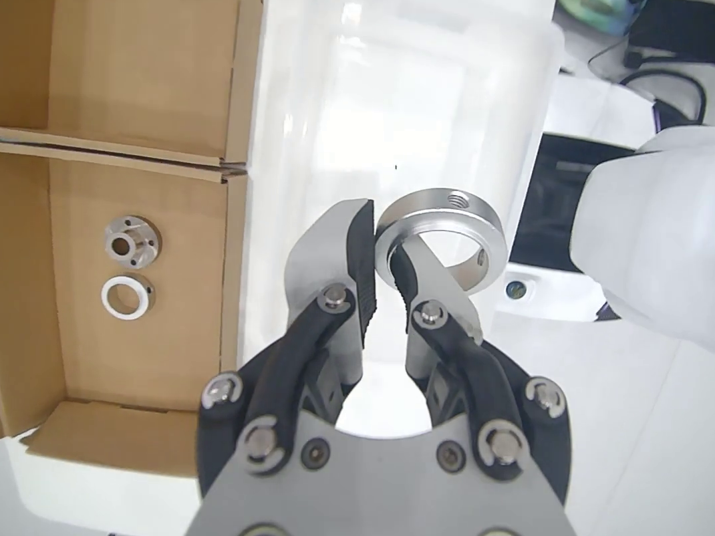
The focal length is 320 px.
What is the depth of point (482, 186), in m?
0.354
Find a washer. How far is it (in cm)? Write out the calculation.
Position in the image: (142, 287)
Endpoints: (101, 297), (154, 297)
Apparent size = 154 - 101 = 53 px
Physical size ≈ 5.7 cm
Distance = focal length × physical size / apparent size = 320 × 5.7 / 53 = 34.4 cm
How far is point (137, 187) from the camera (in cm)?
31.7
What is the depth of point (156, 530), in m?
0.397
